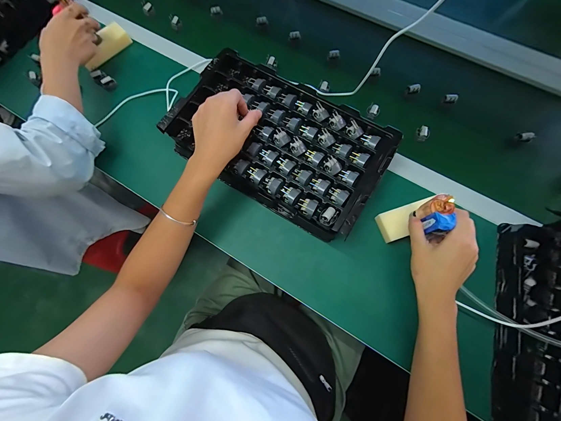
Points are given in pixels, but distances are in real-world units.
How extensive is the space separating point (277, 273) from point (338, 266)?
109mm

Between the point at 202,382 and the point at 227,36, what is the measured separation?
2.503 feet

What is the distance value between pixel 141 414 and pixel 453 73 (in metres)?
1.01

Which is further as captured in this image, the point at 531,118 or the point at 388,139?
the point at 531,118

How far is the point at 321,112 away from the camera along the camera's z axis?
423 mm

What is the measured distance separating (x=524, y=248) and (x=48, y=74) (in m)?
0.85

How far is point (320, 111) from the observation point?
42.3cm

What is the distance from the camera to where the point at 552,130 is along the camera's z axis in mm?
576

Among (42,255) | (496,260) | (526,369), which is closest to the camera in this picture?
(526,369)

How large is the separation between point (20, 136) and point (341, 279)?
0.55m

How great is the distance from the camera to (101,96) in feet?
1.74

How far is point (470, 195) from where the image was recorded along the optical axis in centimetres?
48.4

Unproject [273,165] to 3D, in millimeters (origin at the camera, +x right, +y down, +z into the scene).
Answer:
(-11, -72, 401)

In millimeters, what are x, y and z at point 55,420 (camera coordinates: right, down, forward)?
(-152, 142, 168)

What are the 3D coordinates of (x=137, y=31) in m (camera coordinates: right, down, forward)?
(-0.400, -0.499, 0.694)

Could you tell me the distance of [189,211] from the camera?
36.7 centimetres

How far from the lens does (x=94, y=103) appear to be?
1.711 ft

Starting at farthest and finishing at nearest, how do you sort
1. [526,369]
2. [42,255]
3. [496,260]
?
[42,255]
[496,260]
[526,369]

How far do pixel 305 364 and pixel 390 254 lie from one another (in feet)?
0.83

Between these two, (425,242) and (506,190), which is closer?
(425,242)

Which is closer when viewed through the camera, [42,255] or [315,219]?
[315,219]

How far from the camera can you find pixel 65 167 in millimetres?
403

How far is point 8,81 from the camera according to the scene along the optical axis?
0.56 metres
